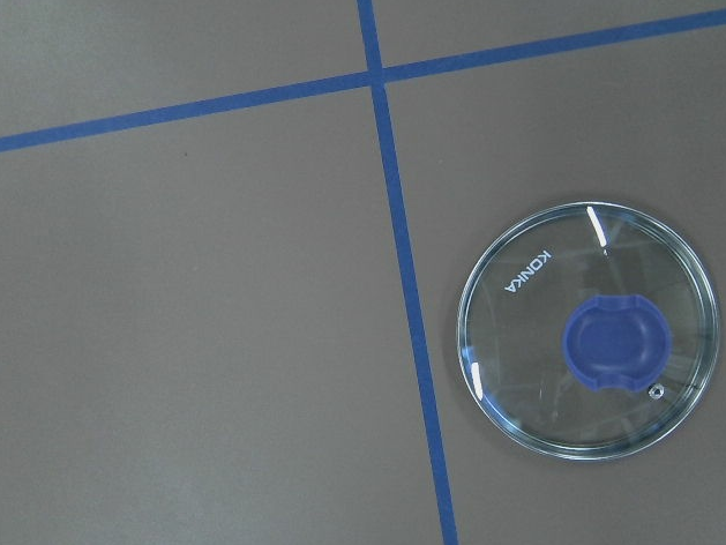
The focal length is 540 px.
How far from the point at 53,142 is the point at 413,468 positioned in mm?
343

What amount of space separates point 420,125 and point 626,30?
0.15 meters

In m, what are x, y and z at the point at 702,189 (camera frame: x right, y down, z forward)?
(0.227, -0.055, 0.358)

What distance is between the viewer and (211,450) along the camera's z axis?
382 mm

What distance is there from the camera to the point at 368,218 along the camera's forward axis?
0.37 meters

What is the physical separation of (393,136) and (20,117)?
0.26 m

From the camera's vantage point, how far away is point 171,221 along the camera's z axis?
37.7 cm

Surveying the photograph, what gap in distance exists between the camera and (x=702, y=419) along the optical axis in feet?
1.20

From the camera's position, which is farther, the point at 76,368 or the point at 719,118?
the point at 76,368

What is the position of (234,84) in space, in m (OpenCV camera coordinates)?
(-0.089, -0.130, 0.371)

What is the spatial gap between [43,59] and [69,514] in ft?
1.07

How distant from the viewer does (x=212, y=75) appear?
0.37m

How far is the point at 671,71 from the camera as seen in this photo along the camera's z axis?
35.7 centimetres

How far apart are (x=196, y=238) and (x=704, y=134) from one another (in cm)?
35.2

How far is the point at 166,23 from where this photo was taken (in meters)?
0.37

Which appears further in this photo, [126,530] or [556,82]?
[126,530]

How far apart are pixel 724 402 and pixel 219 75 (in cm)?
41.3

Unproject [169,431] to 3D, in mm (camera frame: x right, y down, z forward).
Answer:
(-139, 114, 383)

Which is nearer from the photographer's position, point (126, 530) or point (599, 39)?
point (599, 39)

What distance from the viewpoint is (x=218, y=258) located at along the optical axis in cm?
37.7

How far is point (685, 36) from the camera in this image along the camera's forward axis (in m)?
0.35
